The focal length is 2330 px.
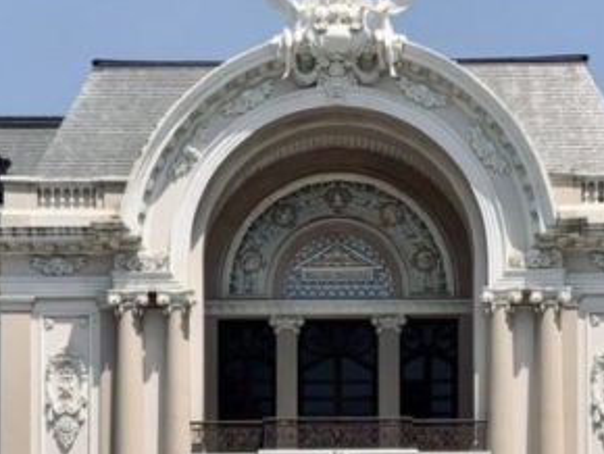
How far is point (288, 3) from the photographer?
178 ft

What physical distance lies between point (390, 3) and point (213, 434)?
10.8 m

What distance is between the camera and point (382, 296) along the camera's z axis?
57.0m

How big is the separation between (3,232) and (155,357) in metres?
4.57

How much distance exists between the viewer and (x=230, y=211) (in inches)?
2234

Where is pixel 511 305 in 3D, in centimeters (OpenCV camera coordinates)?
(477, 178, 5293)

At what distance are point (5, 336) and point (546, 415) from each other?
12627mm

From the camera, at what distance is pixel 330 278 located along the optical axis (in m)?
57.4

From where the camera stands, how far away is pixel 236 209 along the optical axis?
56.8 m

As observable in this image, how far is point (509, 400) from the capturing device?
173 ft

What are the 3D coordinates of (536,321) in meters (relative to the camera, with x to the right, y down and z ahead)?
(5.36, 2.17, 53.16)

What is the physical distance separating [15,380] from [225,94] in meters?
8.19

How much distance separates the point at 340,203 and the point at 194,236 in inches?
196

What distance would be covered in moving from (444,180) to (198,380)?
7447 millimetres

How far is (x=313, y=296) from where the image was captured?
188 ft

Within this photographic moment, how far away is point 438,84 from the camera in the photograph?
176ft

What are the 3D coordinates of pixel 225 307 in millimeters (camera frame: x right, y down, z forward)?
(-1855, 1957, 56818)

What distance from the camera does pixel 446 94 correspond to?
53.6 m
